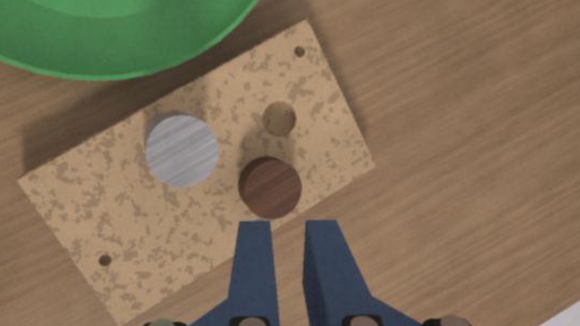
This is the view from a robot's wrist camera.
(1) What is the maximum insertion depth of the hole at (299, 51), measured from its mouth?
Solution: about 0.3 cm
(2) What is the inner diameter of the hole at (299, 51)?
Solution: about 0.5 cm
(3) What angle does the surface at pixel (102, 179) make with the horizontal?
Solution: about 0°
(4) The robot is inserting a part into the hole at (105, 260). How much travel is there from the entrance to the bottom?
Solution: about 0.3 cm
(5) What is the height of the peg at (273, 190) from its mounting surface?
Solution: about 1.1 cm
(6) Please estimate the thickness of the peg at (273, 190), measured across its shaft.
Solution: about 2.5 cm
